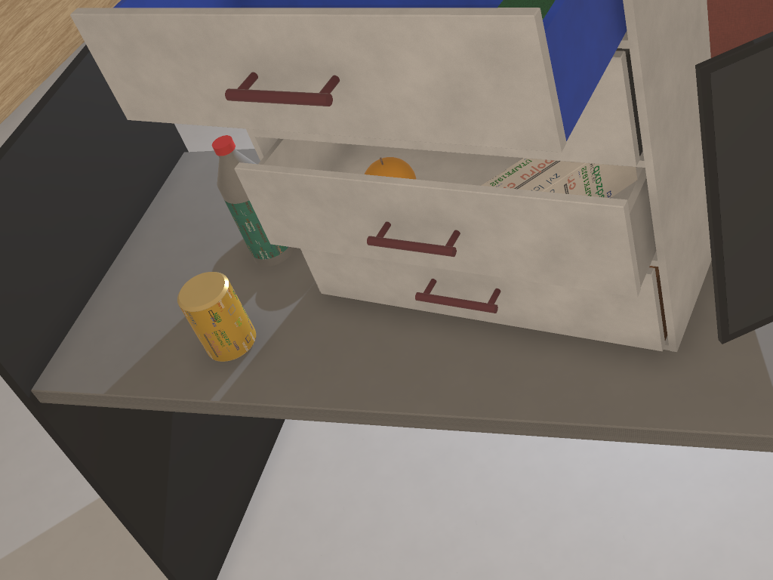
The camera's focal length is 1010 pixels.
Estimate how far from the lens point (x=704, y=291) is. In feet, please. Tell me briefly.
4.1 feet or so.
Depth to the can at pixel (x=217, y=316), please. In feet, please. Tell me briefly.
The can at pixel (x=217, y=316) sits about 4.4 feet away.
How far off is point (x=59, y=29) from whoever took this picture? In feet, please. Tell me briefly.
It's 12.3 feet away.
